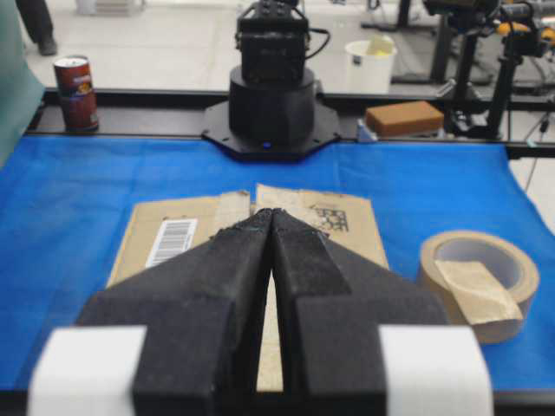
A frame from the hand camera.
[request] Between point (268, 159) and point (350, 210), what's the distance in centimeters? A rough figure will do.
[reply] Roughly 30 centimeters in a straight line.
[request] depth of the can at (76, 91)
Use centimeters. A rough figure will do. Answer "can't see it" if you can't see it.
[reply] 85 centimeters.
[request] What's the 3D distance point (131, 149) to point (504, 179) in centimeters? A rough figure will do.
[reply] Close to 52 centimeters.
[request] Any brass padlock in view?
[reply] nope
